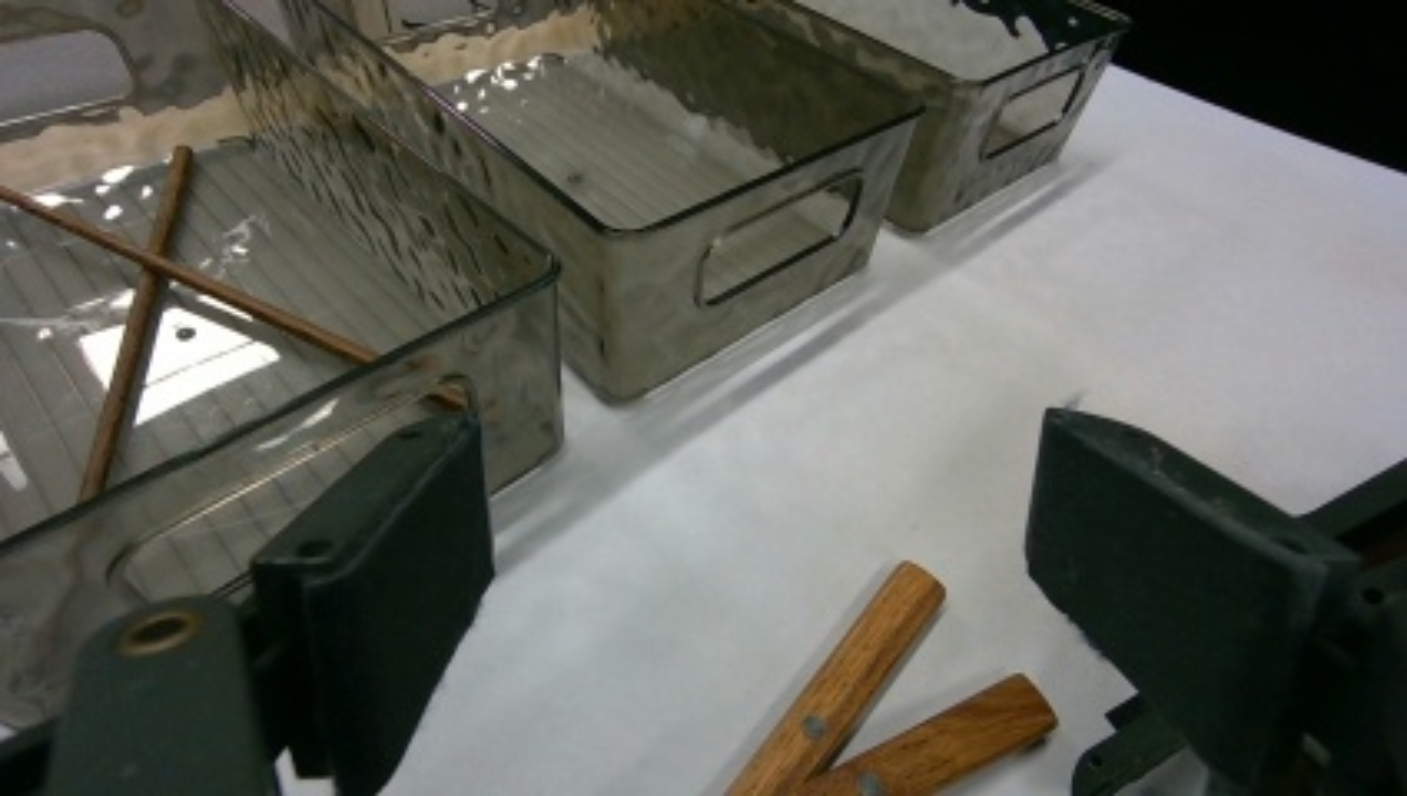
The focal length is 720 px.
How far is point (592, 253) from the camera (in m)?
0.21
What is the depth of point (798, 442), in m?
0.26
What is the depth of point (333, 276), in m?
0.29
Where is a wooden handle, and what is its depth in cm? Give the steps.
Position in the image: (814, 731)
Edge pixels: (817, 674), (865, 710)
Size in pixels = sqrt((865 - 817)^2 + (710 - 674)^2) = 60 px
True size: about 1.5 cm
Depth = focal length * true size / size in pixels = 720 * 1.5 / 60 = 18.0 cm
